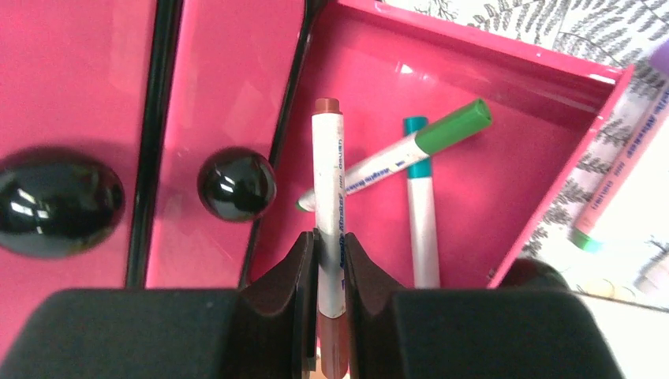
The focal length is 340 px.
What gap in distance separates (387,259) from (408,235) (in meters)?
0.020

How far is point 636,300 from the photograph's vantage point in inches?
5.38

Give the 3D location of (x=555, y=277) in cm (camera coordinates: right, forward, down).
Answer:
(8.5, 13.0, 3.3)

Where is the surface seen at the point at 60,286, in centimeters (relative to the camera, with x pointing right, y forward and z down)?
(-9.4, 11.4, 3.2)

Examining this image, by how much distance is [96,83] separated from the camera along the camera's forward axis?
3.81 inches

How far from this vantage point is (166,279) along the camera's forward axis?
148 mm

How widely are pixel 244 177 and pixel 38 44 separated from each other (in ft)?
0.216

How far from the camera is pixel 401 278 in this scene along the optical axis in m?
0.190

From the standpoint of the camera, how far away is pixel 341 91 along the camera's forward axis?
0.196 meters

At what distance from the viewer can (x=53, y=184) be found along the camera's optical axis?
83mm

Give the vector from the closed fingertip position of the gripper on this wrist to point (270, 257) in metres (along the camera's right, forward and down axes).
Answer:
(-0.044, 0.087, 0.026)

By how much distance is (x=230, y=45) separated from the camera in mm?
122

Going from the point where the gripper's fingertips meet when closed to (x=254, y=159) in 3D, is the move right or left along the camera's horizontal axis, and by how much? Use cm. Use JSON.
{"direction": "left", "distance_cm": 2.9}

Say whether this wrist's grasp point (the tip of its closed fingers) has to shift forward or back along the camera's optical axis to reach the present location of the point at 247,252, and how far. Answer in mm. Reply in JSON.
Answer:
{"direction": "forward", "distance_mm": 32}

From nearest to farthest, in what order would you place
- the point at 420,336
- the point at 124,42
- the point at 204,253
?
1. the point at 420,336
2. the point at 124,42
3. the point at 204,253

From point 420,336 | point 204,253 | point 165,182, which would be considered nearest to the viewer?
point 420,336

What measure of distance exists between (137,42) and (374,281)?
98 millimetres

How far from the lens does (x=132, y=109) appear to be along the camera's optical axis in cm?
10.7

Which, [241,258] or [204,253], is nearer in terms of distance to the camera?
[204,253]

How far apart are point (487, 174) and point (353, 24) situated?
0.103 metres

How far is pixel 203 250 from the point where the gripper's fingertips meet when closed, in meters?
0.060

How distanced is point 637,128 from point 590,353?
0.462 feet

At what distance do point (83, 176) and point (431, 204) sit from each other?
13.9cm

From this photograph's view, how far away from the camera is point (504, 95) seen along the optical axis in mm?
149

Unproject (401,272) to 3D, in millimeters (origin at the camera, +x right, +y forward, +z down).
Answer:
(36, 190, 44)

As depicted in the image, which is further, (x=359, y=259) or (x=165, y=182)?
(x=165, y=182)

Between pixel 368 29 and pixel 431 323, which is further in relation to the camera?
pixel 368 29
